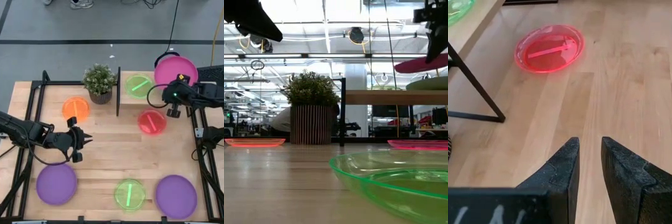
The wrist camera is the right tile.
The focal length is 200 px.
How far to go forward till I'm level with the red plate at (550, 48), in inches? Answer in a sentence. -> The fingertips would come level with the red plate at (550, 48) after a forward move of 15.2 inches.
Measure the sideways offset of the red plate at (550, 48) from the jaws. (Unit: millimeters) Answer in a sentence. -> The left/right displacement of the red plate at (550, 48) relative to the tool tip is 61 millimeters to the left.
